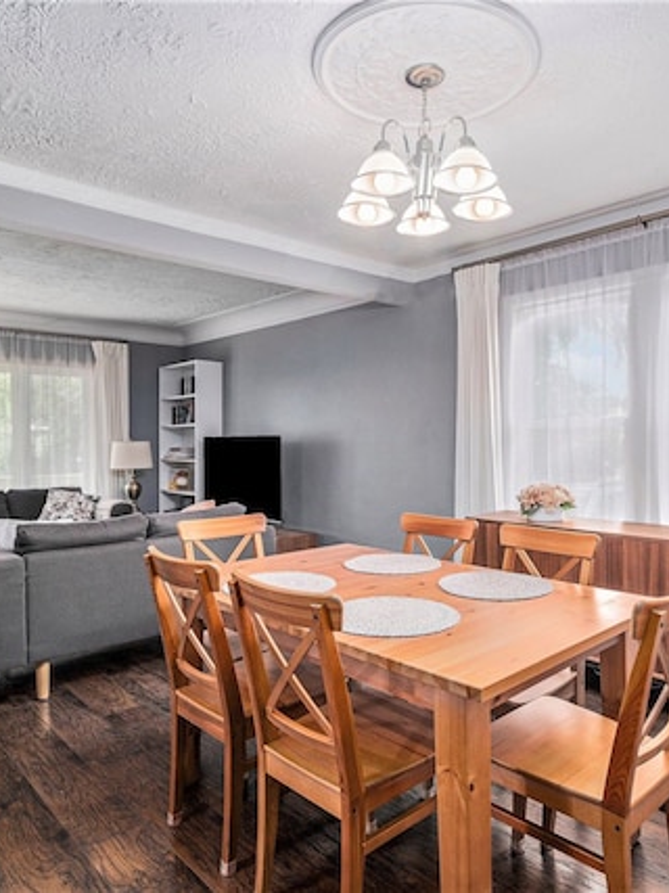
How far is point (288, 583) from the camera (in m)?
2.201
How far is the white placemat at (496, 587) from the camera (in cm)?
213.1
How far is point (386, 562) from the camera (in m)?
2.512
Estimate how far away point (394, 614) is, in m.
1.772
